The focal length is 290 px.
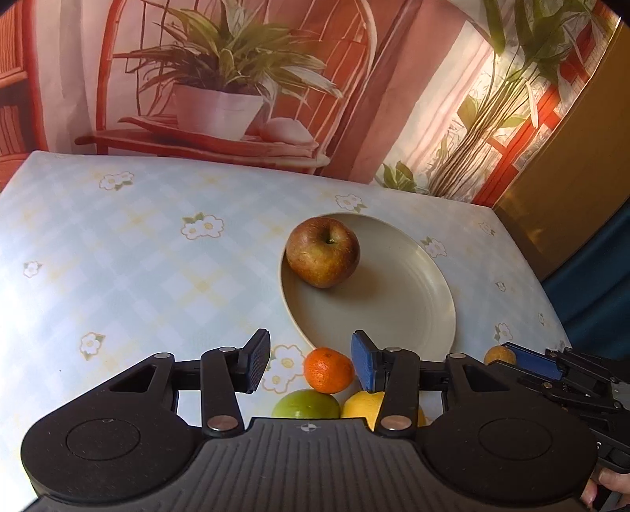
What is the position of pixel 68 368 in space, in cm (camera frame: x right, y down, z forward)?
(-17.3, 7.3, 14.9)

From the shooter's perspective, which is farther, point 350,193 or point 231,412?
point 350,193

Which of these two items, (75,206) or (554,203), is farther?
(554,203)

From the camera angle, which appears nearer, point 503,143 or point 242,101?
point 242,101

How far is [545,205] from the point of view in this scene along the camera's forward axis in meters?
0.540

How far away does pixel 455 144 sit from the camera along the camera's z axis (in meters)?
0.465

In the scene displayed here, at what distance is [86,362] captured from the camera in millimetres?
157

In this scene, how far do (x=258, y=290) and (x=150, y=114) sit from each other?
1.026ft

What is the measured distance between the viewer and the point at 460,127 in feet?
1.428

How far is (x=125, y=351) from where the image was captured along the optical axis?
17.5 centimetres

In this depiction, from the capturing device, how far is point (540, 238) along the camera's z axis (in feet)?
1.957

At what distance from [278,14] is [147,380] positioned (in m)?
0.378

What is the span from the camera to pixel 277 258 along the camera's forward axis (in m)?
0.267

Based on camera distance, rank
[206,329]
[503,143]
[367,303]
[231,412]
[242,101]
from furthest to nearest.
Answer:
[503,143] → [242,101] → [367,303] → [206,329] → [231,412]

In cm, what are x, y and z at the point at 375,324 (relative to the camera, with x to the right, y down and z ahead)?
(5.9, 5.2, 25.8)

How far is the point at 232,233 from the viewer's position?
0.268 m

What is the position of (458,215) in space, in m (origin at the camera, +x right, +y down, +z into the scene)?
(0.248, -0.085, 0.441)

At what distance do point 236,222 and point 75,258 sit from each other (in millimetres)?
161

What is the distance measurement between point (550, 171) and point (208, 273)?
72.6cm

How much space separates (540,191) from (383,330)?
1.982ft

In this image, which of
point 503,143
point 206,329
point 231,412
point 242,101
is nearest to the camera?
point 231,412

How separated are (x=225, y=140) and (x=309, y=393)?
14.33 inches

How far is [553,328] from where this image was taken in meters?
0.367
